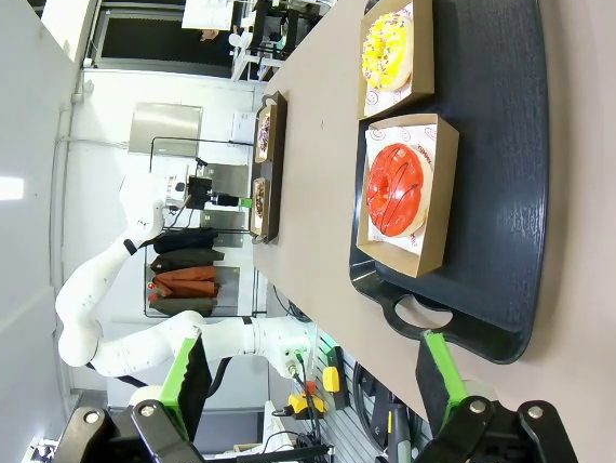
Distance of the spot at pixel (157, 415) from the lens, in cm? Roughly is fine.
9 centimetres
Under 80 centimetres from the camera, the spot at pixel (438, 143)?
Yes
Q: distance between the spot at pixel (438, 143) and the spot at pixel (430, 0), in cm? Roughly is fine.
17 centimetres
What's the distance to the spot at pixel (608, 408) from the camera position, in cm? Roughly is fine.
18 centimetres
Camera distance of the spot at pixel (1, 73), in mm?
2093 millimetres
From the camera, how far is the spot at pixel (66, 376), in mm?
3719 millimetres
